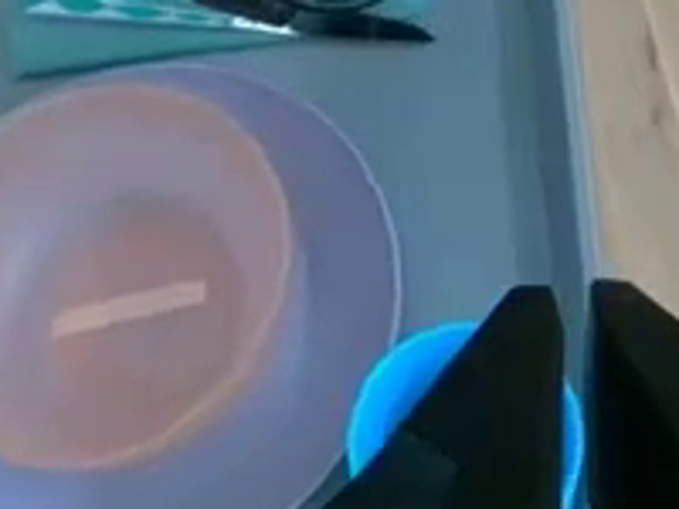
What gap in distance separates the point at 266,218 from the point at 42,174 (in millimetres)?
115

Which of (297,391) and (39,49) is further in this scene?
(39,49)

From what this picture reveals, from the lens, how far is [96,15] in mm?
616

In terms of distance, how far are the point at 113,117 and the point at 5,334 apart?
0.113 metres

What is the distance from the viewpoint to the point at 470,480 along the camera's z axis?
0.215 ft

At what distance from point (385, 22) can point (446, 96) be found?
0.057 metres

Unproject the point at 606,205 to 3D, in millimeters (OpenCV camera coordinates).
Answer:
(132, -24, 527)

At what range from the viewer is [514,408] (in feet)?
0.247

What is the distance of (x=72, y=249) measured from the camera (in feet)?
1.814

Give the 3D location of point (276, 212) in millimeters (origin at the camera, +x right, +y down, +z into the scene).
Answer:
(-28, -21, 518)

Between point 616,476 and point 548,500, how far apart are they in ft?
0.067

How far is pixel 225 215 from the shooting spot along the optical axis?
21.05 inches

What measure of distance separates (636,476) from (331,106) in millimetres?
505

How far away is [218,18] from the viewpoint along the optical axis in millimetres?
600

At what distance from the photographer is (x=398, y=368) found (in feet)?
1.400

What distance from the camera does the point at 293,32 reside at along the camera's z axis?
1.948ft

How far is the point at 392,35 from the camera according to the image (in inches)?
22.88

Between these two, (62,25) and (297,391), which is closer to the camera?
(297,391)

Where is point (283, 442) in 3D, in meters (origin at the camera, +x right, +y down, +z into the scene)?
(-0.022, 0.080, 0.487)

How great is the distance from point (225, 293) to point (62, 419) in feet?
0.295
